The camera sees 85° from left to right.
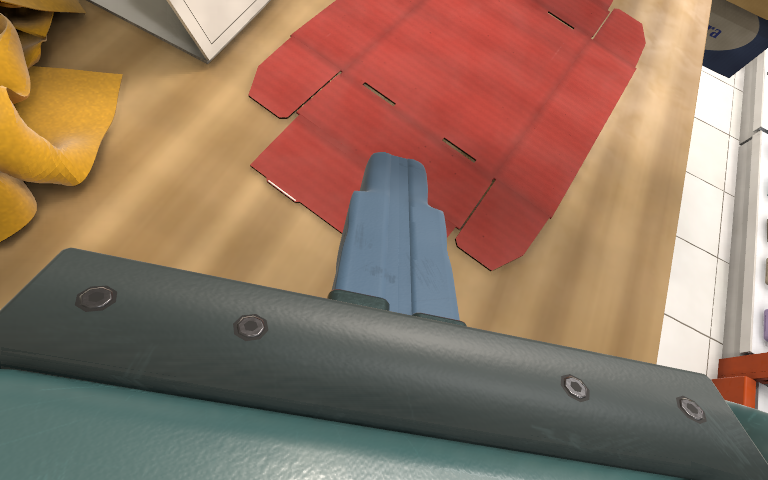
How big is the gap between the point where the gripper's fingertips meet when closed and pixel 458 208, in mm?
153

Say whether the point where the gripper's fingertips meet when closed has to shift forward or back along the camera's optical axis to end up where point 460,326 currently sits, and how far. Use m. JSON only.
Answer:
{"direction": "back", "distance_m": 0.081}

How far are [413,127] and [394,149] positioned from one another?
0.027 meters

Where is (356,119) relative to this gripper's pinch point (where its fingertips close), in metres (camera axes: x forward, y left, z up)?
(0.157, 0.023, 0.067)

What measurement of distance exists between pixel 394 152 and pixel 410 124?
30 mm

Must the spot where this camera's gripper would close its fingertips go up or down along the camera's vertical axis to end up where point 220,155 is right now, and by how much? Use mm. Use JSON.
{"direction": "up", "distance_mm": 35}

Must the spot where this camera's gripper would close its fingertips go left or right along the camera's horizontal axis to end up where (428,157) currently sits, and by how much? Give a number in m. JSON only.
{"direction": "right", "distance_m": 0.030}

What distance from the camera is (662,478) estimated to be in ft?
0.189

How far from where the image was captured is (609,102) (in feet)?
1.215

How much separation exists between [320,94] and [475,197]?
13.8cm

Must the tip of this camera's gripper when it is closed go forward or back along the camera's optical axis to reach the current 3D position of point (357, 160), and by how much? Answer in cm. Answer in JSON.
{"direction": "forward", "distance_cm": 14.4}

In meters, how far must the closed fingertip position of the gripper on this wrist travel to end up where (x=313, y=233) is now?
0.129

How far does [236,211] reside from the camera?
0.868 feet

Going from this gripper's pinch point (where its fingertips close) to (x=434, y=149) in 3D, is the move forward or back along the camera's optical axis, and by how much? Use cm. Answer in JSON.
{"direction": "forward", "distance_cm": 16.1}

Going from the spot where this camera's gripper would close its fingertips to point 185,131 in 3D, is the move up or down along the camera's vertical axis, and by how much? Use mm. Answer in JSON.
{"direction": "up", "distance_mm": 51}

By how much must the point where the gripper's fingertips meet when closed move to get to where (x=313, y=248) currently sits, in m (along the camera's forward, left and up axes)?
(0.114, 0.048, -0.027)

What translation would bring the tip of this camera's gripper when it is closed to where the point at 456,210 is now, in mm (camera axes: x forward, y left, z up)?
(144, -48, -1)

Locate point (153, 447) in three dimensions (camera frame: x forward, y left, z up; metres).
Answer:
(0.044, 0.024, -0.022)

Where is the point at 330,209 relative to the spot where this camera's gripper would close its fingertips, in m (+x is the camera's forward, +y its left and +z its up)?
(0.125, 0.038, -0.002)

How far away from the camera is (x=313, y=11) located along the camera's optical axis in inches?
13.60
